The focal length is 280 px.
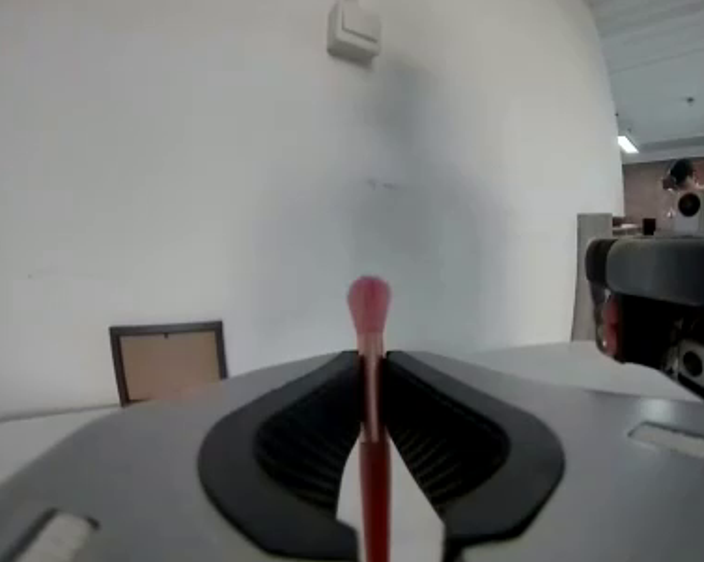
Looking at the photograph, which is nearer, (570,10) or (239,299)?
(239,299)

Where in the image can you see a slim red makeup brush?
[374,437]

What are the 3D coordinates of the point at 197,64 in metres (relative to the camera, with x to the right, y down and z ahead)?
(-0.239, -0.306, 0.310)

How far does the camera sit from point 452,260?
583mm

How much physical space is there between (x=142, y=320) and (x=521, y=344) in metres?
0.899

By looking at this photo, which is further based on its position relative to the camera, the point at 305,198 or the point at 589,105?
the point at 589,105

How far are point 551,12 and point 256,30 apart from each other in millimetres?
1422

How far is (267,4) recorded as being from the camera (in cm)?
32.3

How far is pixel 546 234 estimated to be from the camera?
771mm

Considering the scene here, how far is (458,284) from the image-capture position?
1.968ft

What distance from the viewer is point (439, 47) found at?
48.8 cm

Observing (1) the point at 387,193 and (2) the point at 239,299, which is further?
(1) the point at 387,193

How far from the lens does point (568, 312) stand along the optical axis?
91.2cm

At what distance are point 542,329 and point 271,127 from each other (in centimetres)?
95.0

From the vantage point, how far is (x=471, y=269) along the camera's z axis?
61.3 centimetres

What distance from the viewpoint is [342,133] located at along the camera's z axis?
43.3cm

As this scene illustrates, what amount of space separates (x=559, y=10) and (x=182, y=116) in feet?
5.730

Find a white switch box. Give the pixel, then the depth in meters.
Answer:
(353, 30), 0.353 meters

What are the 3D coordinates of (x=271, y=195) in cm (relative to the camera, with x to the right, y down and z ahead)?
(-12.3, -12.6, 40.4)
